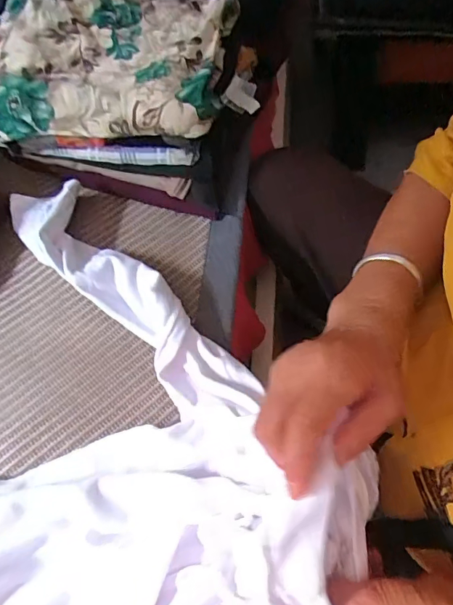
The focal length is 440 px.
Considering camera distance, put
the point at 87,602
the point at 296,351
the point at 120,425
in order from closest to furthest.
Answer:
the point at 296,351 → the point at 87,602 → the point at 120,425

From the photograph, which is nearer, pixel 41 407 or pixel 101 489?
pixel 101 489

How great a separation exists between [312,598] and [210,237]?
36.5 cm

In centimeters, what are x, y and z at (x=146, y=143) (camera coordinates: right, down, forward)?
(-7.0, -16.1, 49.3)

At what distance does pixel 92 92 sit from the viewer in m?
0.473

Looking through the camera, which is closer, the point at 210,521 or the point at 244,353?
the point at 210,521

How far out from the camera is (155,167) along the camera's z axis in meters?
0.516

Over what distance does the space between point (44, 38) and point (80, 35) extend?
3.7cm

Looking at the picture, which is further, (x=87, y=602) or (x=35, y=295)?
(x=35, y=295)

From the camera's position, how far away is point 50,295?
1.743ft

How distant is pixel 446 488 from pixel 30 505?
0.328m

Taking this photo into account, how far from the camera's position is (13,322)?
0.526m

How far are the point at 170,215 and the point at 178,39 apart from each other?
178 mm

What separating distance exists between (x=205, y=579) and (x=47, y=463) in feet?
0.589

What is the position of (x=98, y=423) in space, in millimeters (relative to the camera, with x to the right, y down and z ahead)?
(-109, 115, 456)

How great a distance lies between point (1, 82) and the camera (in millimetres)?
506

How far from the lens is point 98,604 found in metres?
0.364

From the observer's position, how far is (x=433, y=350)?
1.006 feet

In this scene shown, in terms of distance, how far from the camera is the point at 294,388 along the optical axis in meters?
0.250

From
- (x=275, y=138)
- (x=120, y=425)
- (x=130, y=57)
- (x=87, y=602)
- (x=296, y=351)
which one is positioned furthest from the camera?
(x=275, y=138)

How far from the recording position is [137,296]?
1.598 feet

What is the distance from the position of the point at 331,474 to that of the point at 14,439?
0.334m

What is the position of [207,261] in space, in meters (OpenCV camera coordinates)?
(-0.011, -0.044, 0.510)
